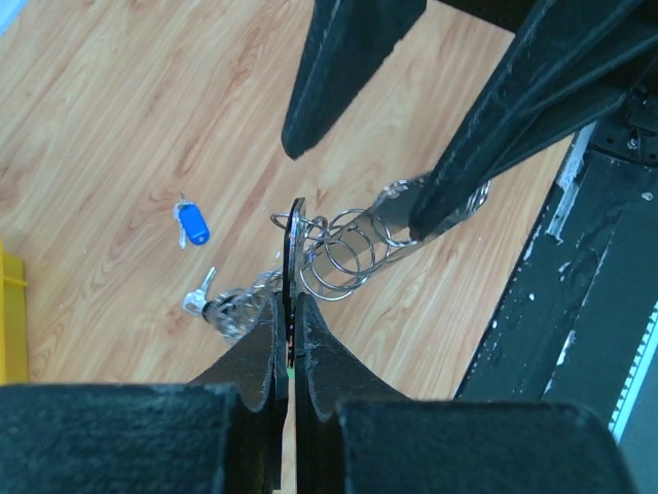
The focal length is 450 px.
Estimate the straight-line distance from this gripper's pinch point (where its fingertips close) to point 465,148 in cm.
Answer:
7.3

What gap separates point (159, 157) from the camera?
49.8cm

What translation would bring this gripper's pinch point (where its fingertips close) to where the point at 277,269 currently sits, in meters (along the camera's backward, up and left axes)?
(-0.304, -0.004, 0.041)

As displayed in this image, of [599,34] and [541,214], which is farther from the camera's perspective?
[541,214]

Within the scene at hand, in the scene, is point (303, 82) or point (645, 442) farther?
point (645, 442)

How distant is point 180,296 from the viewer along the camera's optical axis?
452mm

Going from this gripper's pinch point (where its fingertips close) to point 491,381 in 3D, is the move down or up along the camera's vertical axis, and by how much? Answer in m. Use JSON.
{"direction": "down", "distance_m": 0.103}

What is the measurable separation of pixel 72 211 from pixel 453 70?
45.9 cm

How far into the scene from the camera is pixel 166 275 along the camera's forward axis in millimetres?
459

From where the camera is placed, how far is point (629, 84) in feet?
0.441

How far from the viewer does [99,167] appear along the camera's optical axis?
1.641 feet

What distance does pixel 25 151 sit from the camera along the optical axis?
0.513 meters

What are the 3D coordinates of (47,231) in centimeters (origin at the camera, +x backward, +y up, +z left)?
(-48.2, 1.8, 32.2)

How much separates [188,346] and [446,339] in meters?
0.252

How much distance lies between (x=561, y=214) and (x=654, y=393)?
0.174m

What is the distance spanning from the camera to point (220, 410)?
0.109 ft

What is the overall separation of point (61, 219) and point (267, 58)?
1.003ft

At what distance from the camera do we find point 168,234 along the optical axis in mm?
472

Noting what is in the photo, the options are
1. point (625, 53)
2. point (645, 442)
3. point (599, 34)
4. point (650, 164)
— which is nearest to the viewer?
point (599, 34)

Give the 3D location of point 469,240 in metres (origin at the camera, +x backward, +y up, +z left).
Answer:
(-0.451, 0.006, -0.137)

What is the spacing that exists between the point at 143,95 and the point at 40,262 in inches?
9.07

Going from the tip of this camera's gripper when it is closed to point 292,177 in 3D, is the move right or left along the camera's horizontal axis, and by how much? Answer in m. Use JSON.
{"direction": "left", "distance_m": 0.027}

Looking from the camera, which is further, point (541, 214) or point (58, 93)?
point (58, 93)

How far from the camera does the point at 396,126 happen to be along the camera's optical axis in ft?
1.609

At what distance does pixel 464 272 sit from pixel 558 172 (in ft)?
0.472

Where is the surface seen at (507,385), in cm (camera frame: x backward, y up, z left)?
(-40.9, -12.4, -15.9)

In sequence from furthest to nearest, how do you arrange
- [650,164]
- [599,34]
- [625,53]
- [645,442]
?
[650,164], [645,442], [625,53], [599,34]
